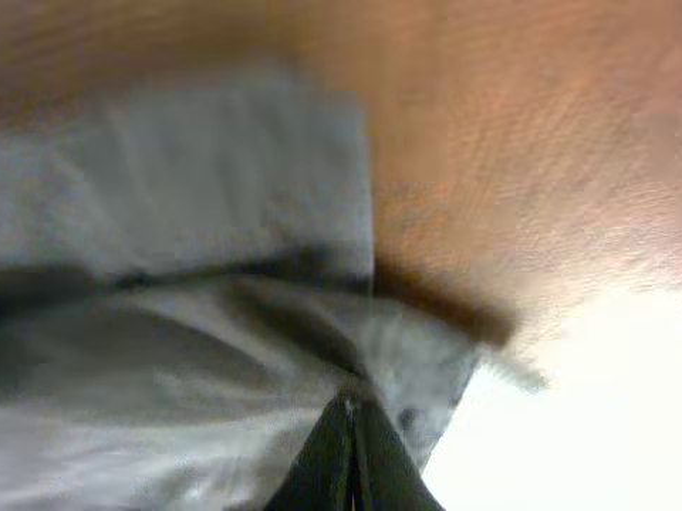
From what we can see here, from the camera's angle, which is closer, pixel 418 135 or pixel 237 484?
pixel 418 135

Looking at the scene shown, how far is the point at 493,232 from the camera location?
0.365ft

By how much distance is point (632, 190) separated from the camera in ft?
0.344

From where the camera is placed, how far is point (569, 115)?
103 mm

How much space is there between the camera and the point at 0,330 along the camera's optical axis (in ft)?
0.450

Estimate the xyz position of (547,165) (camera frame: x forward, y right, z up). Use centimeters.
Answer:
(10.6, 4.8, 2.1)

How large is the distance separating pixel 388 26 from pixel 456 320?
7.2cm

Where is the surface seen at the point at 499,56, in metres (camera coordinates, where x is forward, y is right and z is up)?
(0.102, 0.036, 0.045)

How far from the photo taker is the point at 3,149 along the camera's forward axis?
122 mm

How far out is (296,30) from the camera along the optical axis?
0.106 meters

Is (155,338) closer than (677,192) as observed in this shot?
No

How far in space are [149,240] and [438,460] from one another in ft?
0.328

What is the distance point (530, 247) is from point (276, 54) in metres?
0.076

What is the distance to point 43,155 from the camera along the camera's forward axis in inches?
4.79

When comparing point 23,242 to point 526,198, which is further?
point 23,242

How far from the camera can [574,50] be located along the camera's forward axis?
0.326 feet

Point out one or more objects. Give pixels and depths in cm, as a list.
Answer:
- blurred grey cloth (158,284): 12.7 cm

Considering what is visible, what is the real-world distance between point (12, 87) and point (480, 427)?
151mm
